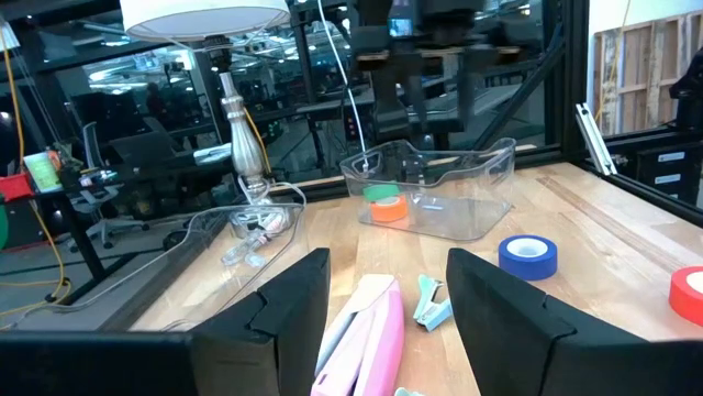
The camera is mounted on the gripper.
> Distance of the pink stapler from the gripper fingertips (inches)? Round it. Just the number.
9
> how far left or right do the fingers have to go to be in line with the blue roll
(in inches) Round it. Just the number. Positive means right.
7
> How deep is the blue roll relative to the fingertips, in the gripper's pointing direction (inches)? Round it. Just the number.
10
